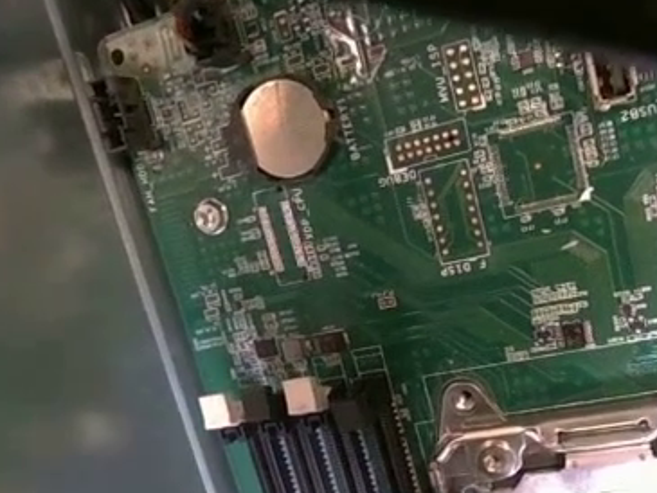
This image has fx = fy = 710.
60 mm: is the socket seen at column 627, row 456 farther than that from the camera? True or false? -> True
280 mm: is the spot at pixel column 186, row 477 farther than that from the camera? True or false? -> False
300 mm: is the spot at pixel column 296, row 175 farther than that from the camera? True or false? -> False
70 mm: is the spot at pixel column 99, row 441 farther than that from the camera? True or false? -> True
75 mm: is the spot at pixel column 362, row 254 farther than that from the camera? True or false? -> True
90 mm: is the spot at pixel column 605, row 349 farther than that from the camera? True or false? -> True
